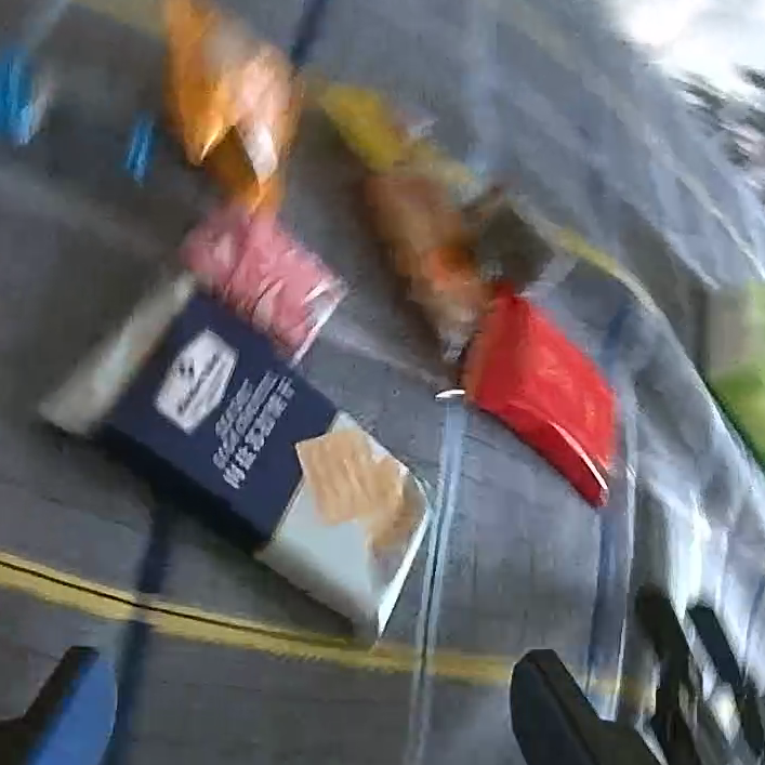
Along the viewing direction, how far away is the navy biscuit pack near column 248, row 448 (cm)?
19.4 cm

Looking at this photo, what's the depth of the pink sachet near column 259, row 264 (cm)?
19.8 cm

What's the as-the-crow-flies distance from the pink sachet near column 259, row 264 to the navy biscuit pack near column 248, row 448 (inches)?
2.3 in

